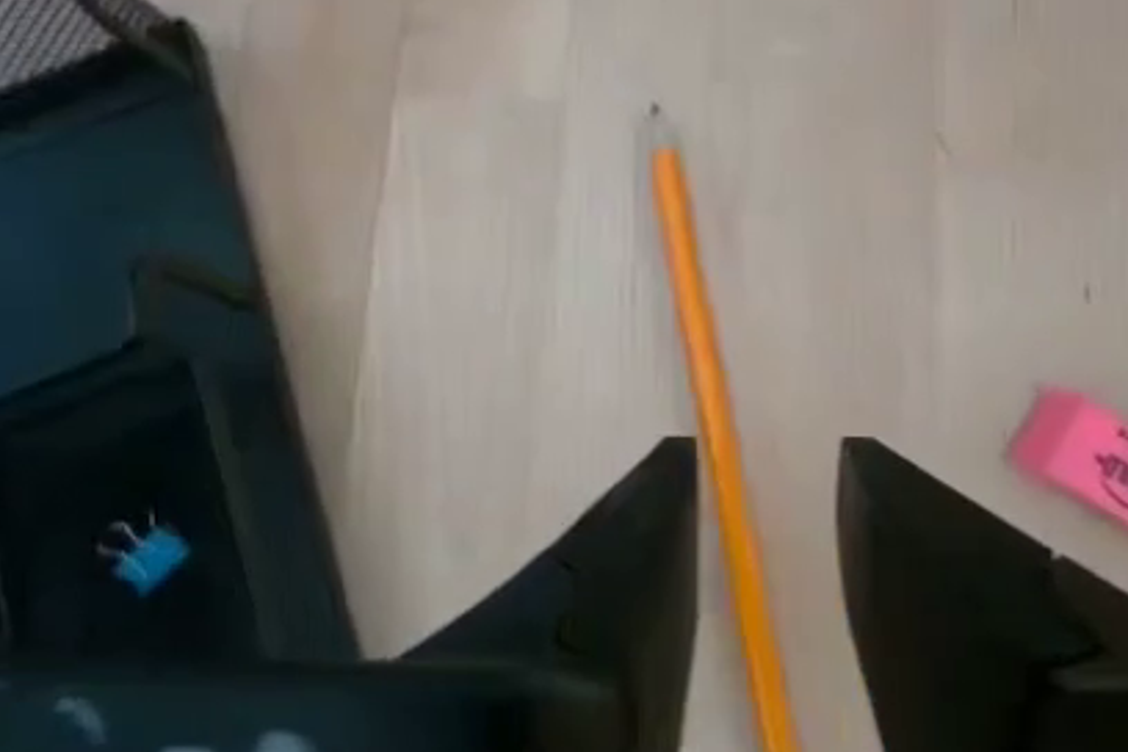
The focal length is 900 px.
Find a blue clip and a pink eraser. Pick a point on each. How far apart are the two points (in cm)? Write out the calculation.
Blue clip: at (150, 554), depth ≈ 21.2 cm
Pink eraser: at (1079, 452), depth ≈ 19.6 cm
Difference in the image plane ≈ 21.5 cm
Depth difference = 21.2 - 19.6 = 1.6 cm
Distance = √(difference in the image plane² + depth difference²) = √(21.5² + 1.6²) = 21.6 cm
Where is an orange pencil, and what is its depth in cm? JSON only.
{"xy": [667, 167], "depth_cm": 22.4}
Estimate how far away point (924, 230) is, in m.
0.22
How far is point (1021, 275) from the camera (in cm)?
21.2
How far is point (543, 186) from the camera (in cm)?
22.9
